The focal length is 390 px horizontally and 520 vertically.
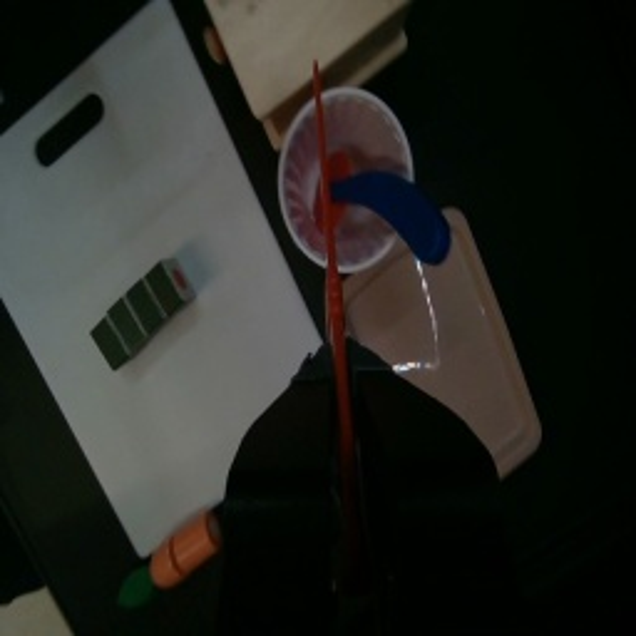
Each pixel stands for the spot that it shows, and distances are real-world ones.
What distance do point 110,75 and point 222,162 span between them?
131mm

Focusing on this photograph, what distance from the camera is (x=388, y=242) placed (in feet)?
1.007

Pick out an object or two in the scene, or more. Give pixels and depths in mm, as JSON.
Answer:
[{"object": "flat pink tray", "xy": [485, 376], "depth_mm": 420}]

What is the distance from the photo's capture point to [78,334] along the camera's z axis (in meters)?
0.420

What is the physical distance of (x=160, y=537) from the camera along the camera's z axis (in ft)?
1.453

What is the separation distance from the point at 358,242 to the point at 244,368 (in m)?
0.169

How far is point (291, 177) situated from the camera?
0.320 m

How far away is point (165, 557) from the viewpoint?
0.418m

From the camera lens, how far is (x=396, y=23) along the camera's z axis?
31.1cm

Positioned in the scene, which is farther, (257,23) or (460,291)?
(460,291)

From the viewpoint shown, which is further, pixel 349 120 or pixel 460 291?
pixel 460 291

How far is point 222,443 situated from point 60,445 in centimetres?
18.4

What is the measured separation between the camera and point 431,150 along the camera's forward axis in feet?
1.302

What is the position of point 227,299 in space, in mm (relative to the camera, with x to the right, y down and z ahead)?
(-99, -16, 415)

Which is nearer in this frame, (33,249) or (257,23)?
(257,23)

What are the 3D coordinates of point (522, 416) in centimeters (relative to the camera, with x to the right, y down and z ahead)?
(22.2, 8.0, 42.3)

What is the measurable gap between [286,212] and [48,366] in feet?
1.036

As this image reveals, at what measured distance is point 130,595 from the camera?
1.481 ft
